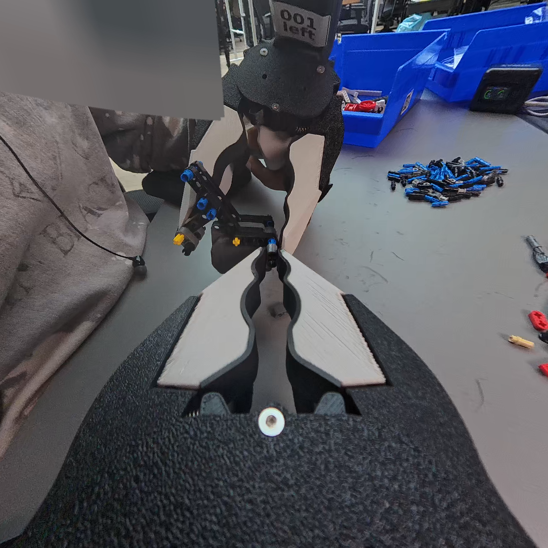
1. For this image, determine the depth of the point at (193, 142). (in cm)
16.7 centimeters
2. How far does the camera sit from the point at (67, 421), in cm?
16.7 centimeters
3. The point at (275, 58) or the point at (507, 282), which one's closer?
the point at (275, 58)
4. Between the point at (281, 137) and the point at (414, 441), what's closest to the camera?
the point at (414, 441)
